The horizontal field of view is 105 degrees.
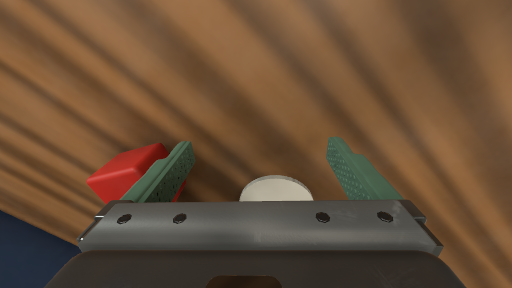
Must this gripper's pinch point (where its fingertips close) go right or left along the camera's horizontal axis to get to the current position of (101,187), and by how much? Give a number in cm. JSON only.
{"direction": "left", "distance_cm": 14.5}

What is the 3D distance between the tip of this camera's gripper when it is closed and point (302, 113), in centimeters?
5.5

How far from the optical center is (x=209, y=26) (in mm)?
153

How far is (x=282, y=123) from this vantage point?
0.617 ft

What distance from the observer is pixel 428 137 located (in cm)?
18.2

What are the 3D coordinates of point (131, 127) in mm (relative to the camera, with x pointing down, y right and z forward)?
(-17, -130, 205)

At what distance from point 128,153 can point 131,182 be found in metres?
0.05

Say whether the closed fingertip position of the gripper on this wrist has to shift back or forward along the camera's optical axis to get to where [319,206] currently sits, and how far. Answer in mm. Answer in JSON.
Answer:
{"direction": "back", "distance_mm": 92}

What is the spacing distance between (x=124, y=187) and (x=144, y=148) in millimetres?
44

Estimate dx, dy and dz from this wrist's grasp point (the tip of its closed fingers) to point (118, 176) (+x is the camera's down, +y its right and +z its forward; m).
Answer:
(0.024, -0.124, 0.009)

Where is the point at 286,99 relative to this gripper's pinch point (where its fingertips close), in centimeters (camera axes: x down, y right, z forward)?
(-4.5, 2.5, 1.2)

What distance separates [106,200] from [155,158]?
0.06m

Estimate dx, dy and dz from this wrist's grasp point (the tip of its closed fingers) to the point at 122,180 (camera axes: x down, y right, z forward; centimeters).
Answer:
(2.8, -12.1, 1.1)

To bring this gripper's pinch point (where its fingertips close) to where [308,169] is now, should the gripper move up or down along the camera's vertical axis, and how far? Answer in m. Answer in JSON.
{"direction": "down", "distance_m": 0.023}

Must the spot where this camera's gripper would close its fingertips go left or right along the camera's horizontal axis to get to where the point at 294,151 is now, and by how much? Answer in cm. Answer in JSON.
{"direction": "right", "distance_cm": 3.7}

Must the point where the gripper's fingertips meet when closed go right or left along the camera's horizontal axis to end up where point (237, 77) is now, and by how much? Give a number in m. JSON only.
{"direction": "left", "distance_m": 0.019}

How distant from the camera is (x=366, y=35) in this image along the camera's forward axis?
0.482ft

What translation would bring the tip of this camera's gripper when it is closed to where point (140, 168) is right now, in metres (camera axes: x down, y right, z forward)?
(0.017, -0.104, 0.009)

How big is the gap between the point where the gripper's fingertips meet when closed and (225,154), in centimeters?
6.0

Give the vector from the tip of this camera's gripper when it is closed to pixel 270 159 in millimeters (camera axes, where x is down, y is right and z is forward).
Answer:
(12, 13, 46)
